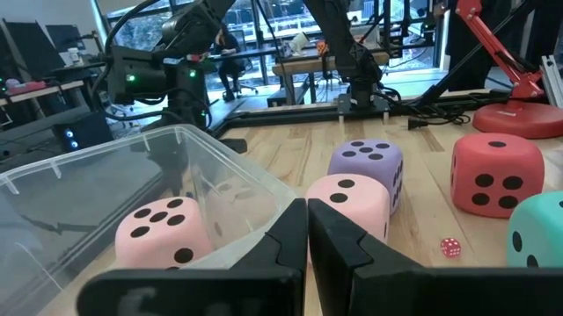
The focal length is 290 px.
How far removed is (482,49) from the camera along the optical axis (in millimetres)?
599

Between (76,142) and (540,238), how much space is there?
3.86 meters

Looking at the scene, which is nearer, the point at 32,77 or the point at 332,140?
the point at 332,140

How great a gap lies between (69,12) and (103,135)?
1867 mm

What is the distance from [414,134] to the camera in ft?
1.90

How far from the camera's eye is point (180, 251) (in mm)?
249

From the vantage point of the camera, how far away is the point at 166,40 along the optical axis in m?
0.41

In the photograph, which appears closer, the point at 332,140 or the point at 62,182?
the point at 62,182

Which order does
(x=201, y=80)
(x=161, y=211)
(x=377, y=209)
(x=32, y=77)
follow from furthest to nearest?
1. (x=32, y=77)
2. (x=201, y=80)
3. (x=161, y=211)
4. (x=377, y=209)

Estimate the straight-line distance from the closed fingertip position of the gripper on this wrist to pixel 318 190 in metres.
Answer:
0.18

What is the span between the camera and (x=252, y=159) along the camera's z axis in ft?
1.94

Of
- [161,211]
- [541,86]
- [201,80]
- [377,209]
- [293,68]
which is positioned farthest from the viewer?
[293,68]

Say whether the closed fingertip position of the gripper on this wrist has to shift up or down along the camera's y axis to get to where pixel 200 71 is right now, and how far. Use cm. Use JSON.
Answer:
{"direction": "up", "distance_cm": 15.4}

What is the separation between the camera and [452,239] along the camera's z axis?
29.8cm

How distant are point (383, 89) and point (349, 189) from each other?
55.5 centimetres

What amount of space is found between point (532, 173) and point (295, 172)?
0.32 m

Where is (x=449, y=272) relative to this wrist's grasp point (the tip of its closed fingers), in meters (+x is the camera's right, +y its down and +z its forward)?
(0.011, -0.005, -0.074)

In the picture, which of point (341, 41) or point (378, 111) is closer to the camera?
point (341, 41)

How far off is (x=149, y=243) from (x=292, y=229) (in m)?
0.21

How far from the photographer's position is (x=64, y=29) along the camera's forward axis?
3.56m

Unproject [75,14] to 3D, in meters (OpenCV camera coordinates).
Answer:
(-2.826, -1.992, 3.828)

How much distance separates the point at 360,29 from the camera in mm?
2166

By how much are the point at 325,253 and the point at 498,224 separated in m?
0.34

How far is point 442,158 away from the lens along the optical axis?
477 mm

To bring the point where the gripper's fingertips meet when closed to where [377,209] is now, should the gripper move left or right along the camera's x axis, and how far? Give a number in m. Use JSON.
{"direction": "right", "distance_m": 0.075}

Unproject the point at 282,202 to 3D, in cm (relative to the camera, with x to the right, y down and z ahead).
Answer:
(0.0, 2.3, 15.9)

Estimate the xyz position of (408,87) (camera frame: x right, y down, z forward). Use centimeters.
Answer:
(151.5, -88.9, 342.6)
